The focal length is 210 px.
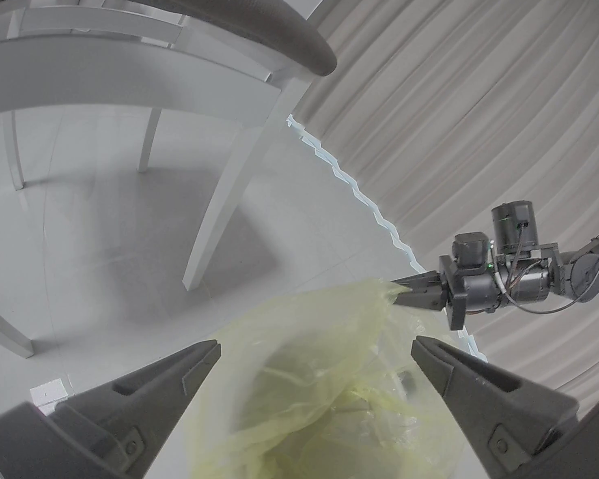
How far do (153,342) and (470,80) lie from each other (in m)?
1.71

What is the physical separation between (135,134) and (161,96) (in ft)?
2.27

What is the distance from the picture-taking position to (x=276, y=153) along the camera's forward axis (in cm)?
106.2

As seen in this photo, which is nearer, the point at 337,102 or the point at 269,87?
the point at 269,87

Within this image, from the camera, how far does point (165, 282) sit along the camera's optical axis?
37.6 centimetres

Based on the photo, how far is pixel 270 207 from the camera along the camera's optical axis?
28.79 inches

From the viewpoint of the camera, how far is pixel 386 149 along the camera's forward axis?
4.121 feet

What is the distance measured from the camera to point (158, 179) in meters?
0.51

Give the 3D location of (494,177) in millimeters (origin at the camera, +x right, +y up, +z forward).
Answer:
(1075, 349, 861)

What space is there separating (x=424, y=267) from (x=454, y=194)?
0.49 metres

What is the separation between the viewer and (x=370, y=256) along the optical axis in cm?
93.8

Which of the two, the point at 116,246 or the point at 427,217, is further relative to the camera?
the point at 427,217

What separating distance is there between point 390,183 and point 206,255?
1267 millimetres

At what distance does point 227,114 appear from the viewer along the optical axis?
0.15 m

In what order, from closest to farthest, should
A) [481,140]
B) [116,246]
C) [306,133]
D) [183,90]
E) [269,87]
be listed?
1. [183,90]
2. [269,87]
3. [116,246]
4. [481,140]
5. [306,133]

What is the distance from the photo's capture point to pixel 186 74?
98mm

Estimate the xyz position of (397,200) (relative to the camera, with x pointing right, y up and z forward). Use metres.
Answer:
(0.622, 0.249, 1.248)

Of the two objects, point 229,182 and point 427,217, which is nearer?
point 229,182

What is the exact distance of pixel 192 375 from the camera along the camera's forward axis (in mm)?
66

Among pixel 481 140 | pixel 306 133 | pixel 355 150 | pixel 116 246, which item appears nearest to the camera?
pixel 116 246

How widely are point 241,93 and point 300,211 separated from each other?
2.254 feet

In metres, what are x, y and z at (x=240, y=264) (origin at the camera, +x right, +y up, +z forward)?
(-0.147, -0.062, 0.512)

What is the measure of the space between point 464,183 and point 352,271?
87.9cm
